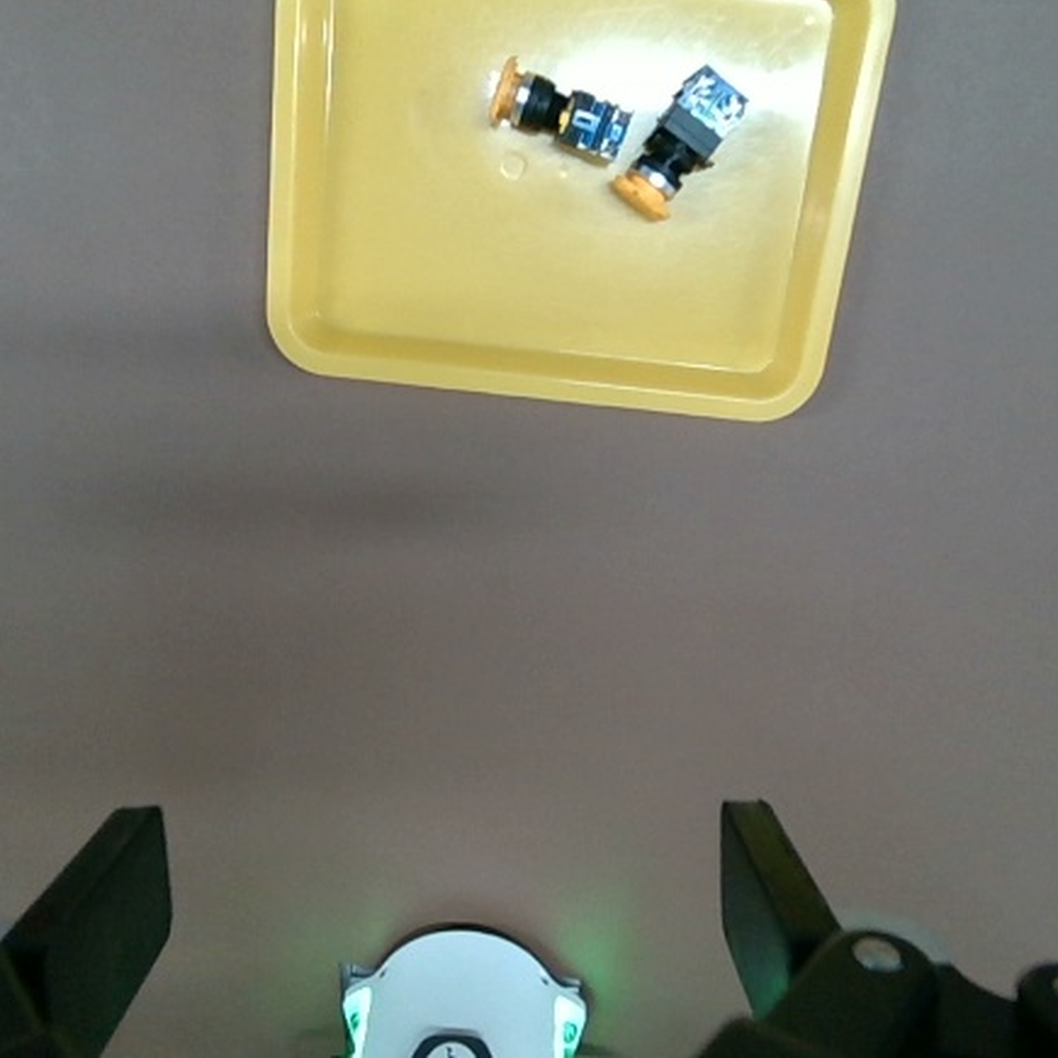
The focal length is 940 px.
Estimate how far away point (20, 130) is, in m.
0.558
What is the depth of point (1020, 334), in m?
0.568
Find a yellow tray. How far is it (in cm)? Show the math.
Pixel: (331, 183)
Opposite edges: (271, 121), (858, 186)
Size in pixels = sqrt((858 - 271)^2 + (186 - 121)^2) = 591 px
True size ≈ 33.1 cm
Distance = focal length * true size / size in pixels = 940 * 33.1 / 591 = 52.6 cm
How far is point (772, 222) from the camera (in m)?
0.557
